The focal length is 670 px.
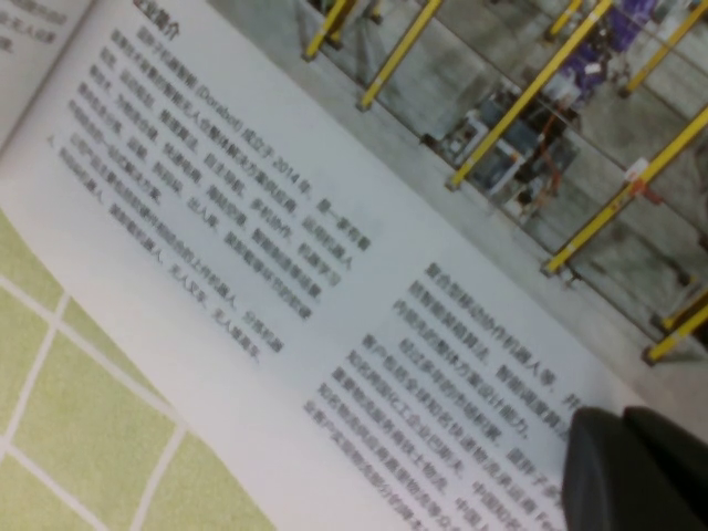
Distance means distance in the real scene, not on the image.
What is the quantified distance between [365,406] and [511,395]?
0.103 ft

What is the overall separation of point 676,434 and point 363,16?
0.329 feet

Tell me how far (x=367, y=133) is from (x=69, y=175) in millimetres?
81

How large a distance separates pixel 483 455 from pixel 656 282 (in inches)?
1.86

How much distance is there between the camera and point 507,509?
0.443ft

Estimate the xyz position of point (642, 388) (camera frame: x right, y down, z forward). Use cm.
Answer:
(5.4, 2.0, 12.6)

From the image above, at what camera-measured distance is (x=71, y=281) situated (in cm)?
17.4

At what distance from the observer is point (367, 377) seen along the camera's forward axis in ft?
0.48

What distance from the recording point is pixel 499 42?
133 mm

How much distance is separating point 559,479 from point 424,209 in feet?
0.20

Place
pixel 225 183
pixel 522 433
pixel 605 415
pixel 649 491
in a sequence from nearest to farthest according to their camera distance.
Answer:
pixel 649 491, pixel 605 415, pixel 522 433, pixel 225 183

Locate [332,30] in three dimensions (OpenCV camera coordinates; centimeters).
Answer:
(-0.4, -5.4, 14.5)

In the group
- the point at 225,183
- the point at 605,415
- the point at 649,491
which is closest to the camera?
the point at 649,491

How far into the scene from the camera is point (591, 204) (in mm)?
128

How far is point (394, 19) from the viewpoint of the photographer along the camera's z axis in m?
0.14

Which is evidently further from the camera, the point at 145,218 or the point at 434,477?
the point at 145,218

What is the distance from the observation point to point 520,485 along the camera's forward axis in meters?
0.13

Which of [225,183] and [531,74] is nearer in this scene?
[531,74]

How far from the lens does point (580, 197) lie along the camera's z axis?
0.421 ft

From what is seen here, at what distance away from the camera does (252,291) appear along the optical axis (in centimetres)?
15.4

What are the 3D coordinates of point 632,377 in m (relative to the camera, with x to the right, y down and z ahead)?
(0.052, 0.018, 0.126)

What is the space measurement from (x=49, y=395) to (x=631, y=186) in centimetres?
15.1
